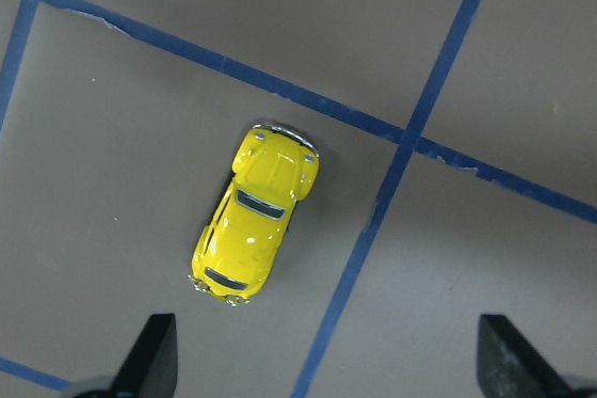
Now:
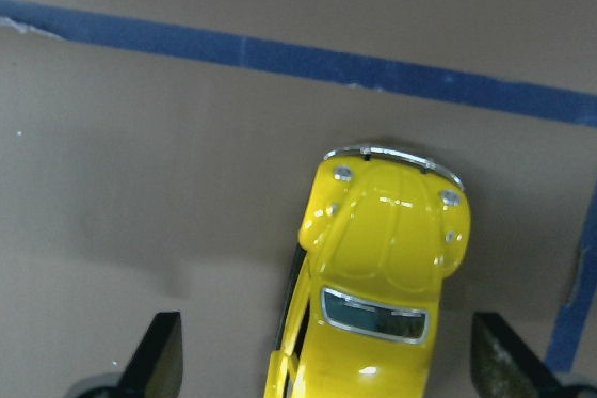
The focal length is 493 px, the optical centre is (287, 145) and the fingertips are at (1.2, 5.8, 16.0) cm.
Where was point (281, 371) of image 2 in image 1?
[209, 232]
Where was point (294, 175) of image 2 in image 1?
[236, 132]
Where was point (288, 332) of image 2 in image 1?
[217, 211]
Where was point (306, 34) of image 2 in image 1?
[257, 62]
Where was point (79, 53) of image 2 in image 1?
[136, 45]
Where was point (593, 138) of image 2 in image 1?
[389, 146]
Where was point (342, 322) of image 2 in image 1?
[245, 204]
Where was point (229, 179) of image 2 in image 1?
[202, 128]
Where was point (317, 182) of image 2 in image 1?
[246, 138]
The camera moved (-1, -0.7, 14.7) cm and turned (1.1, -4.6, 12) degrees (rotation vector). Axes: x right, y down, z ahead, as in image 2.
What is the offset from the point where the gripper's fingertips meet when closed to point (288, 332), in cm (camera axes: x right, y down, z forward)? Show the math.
Same point in image 1: (217, 211)
Lens distortion: small
Without the rotation = (217, 211) rotated by (-1.1, 4.6, -12) degrees = (273, 229)
Shift in y = 229 - 332 = -103 px
Pixels from centre = 229 - 145 = 84 px
Depth = (focal length * move down - pixels from centre * move ahead) / shift = (493 * (-0.7) - 84 * 14.7) / (-103) = (-345.1 - 1234.8) / (-103) = -1579.9 / (-103) = 15.3 cm
Right of the camera = (x - centre x) * depth / focal length = (288 - 287) * 15.3 / 493 = 0.0 cm
Down from the camera = (y - centre y) * depth / focal length = (332 - 145) * 15.3 / 493 = 5.8 cm
From the fingertips = (right, down, depth) - fingertips = (0.0, 5.8, 15.3) - (1.2, 5.8, 16.0) = (-1.2, 0.0, -0.7) cm
Would closing now pinch that exact spot? yes
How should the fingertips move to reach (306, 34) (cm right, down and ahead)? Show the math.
Same point in image 1: (257, 62)
Lens distortion: small
Without the rotation = (257, 62) rotated by (-1.1, 4.6, -12) degrees = (281, 76)
Shift in y = 76 - 34 = 42 px
Pixels from centre = 76 - 145 = -69 px
Depth = (focal length * move down - pixels from centre * move ahead) / shift = (493 * (-0.7) - (-69) * 14.7) / 42 = (-345.1 - (-1014.3)) / 42 = 669.2 / 42 = 15.9 cm
Right of the camera = (x - centre x) * depth / focal length = (306 - 287) * 15.9 / 493 = 0.6 cm
Down from the camera = (y - centre y) * depth / focal length = (34 - 145) * 15.9 / 493 = -3.6 cm
From the fingertips = (right, down, depth) - fingertips = (0.6, -3.6, 15.9) - (1.2, 5.8, 16.0) = (-0.6, -9.4, -0.1) cm
Would closing now pinch that exact spot? no
